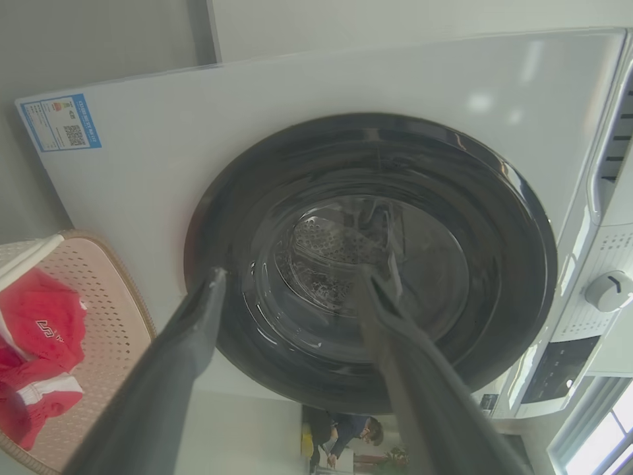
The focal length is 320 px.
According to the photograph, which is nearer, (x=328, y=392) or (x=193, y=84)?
(x=193, y=84)

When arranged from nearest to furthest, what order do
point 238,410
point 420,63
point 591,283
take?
point 420,63 < point 591,283 < point 238,410

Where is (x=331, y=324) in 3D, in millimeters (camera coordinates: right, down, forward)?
(24, 144, 530)

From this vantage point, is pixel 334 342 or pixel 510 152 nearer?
pixel 510 152

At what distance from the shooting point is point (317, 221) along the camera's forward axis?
19.00 inches

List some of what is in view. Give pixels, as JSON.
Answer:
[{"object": "person", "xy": [349, 431]}]

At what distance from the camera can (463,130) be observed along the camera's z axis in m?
0.361

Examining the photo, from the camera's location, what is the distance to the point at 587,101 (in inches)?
13.43

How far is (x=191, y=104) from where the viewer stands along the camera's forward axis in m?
0.380

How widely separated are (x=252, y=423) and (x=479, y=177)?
137.9 centimetres

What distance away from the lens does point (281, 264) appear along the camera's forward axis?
505 millimetres

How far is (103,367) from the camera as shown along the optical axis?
493 millimetres

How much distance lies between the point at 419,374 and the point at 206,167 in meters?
0.398

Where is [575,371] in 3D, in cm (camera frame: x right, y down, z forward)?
(42.5, 22.1, 53.6)

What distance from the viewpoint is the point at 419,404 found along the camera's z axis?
2.48 inches

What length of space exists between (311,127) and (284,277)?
0.813ft

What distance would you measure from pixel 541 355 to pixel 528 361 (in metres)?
0.020

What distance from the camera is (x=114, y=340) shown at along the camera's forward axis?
50.5cm
